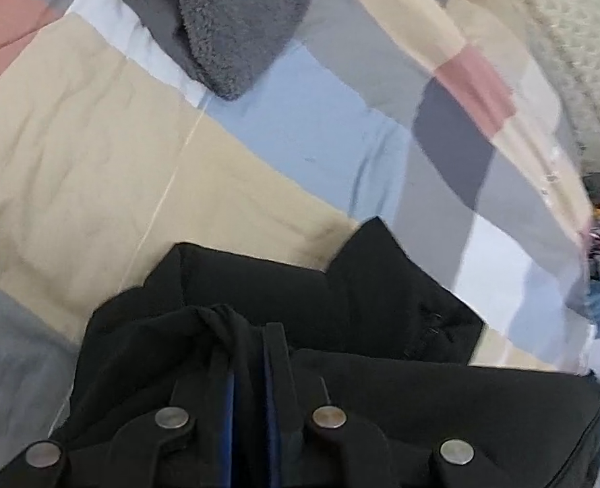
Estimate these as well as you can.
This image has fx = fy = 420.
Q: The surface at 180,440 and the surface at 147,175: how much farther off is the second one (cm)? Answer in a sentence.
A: The surface at 147,175 sits deeper in the scene than the surface at 180,440, by 25.5cm.
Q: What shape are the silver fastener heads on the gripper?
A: Round
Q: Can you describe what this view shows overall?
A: A black fabric item lies on bedding patterned with blocks of beige, blue, grey, white and pink. Part of a fuzzy grey item is visible at the top, and dark gripper parts with metal fasteners reach in from the bottom.
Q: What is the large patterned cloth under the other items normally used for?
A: Covering a bed
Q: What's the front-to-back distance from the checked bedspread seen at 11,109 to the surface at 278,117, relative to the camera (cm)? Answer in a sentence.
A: The depth gap between the checked bedspread seen at 11,109 and the farther surface at 278,117 is 16.2cm.
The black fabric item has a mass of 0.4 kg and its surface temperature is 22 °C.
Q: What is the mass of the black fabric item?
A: The black fabric item has a mass of 0.4 kg.
